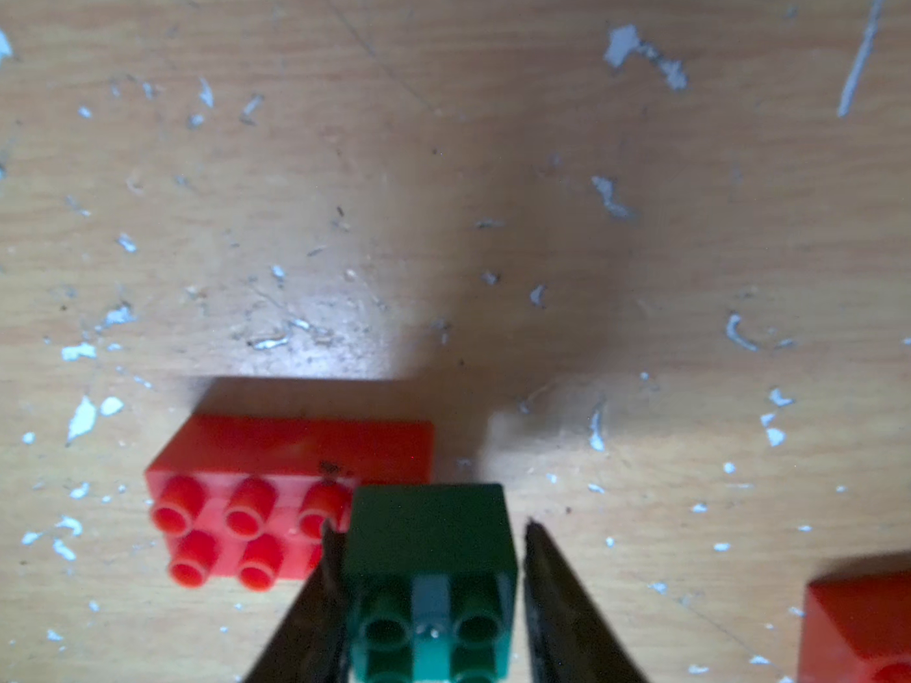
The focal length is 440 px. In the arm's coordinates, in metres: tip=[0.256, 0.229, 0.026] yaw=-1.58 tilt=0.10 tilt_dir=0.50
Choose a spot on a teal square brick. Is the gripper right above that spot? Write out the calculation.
Teal square brick: pixel (431, 552)
Going straight down, the gripper lands at: (430, 550)
Gap right in the picture ~ 0.001 m
Gap up in the picture ~ 0.017 m
Picture right, in the arm's axes = (cos(yaw), sin(yaw)) = (cos(-1.58), sin(-1.58)) = (-0.009, -1.000)
Picture up, in the arm's axes = (-sin(yaw), cos(yaw)) = (1.000, -0.009)
Move = gap right * picture right + gap up * picture up = 0.001 * (-0.009, -1.000) + 0.017 * (1.000, -0.009) = (0.017, -0.001) m
New position = tip + move = (0.256, 0.229) + (0.017, -0.001) = (0.273, 0.228) m
Distance to move = sqrt(0.017**2 + (-0.001)**2) = 0.017 m
Lined up (within 0.02 m)? 0.017 < 0.02, so yes
